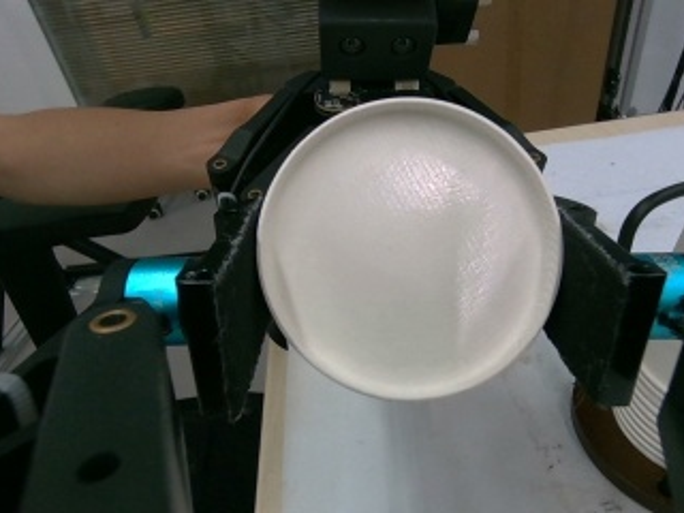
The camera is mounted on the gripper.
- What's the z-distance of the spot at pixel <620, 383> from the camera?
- About 7.4 centimeters
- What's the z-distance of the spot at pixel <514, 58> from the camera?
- About 177.1 centimeters
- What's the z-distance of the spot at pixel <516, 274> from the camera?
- About 9.0 centimeters
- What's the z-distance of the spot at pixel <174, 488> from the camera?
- About 4.6 centimeters
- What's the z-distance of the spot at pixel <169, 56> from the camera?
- About 194.9 centimeters
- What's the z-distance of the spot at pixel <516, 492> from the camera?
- About 23.0 centimeters
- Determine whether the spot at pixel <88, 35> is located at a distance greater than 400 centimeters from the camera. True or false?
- False
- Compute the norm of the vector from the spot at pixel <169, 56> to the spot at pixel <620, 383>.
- About 219.3 centimeters
